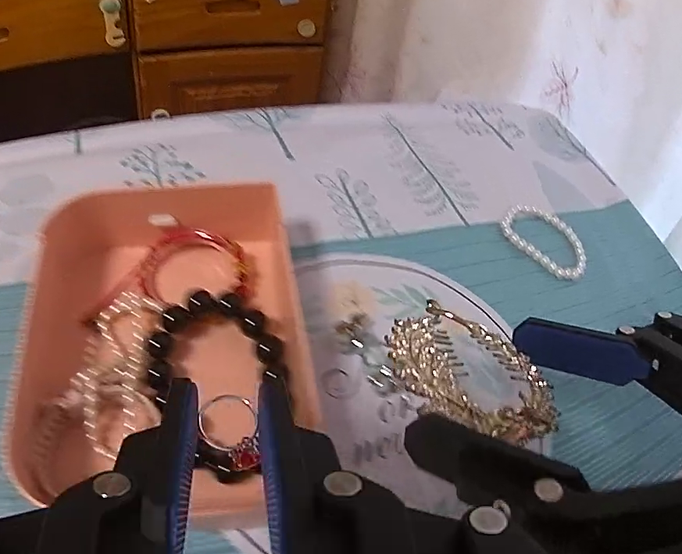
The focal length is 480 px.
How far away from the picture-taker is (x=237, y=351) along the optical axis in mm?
243

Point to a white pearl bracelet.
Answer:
[546, 243]

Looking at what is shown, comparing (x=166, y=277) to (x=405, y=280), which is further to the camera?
(x=405, y=280)

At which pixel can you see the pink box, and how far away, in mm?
(163, 196), 253 mm

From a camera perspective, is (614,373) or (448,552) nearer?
(448,552)

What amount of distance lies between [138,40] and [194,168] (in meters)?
0.48

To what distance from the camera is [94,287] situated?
0.815 feet

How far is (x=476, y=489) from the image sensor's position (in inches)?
4.94

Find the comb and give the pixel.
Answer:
(438,348)

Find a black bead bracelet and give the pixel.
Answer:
(219,309)

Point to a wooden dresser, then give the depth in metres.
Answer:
[85, 29], 0.599 metres

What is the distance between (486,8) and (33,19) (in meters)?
0.65

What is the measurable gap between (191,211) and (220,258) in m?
0.03

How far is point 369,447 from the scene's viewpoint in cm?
22.6

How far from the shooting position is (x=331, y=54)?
0.78m

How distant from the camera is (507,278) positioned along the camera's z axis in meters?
0.32

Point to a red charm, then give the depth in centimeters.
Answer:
(231, 435), 21.4 centimeters

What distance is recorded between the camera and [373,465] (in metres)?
0.22

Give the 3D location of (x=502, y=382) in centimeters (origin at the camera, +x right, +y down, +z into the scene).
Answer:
(9.6, 6.0, 26.4)

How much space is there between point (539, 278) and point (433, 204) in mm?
96

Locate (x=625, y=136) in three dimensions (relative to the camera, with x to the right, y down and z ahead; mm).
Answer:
(296, -133, 410)

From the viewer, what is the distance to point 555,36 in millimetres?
467

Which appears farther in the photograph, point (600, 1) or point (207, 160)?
point (600, 1)
